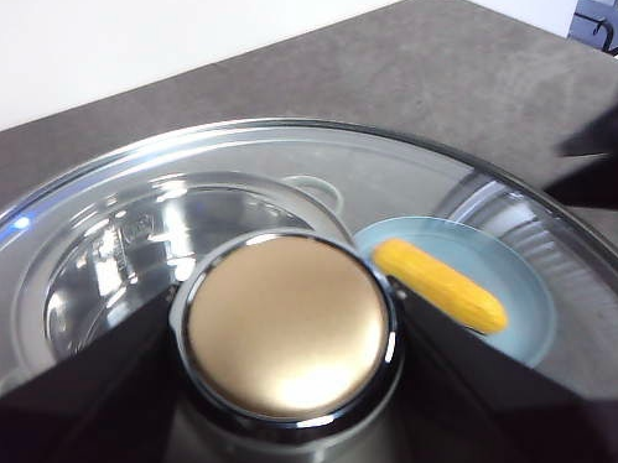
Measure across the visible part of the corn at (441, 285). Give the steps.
True size ≈ 13.6 cm
Endpoints: (378, 244), (504, 327)
Size in pixels = √((504 − 378)² + (327 − 244)²) = 151 px
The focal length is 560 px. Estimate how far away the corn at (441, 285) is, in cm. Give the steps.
Distance from the camera = focal length × true size ÷ size in pixels = 560 × 13.6 ÷ 151 = 50.4 cm
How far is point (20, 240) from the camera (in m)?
0.256
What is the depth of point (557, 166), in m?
0.706
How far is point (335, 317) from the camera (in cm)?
9.7
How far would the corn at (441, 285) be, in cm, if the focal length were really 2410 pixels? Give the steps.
Distance from the camera = focal length × true size ÷ size in pixels = 2410 × 13.6 ÷ 151 = 217.1 cm
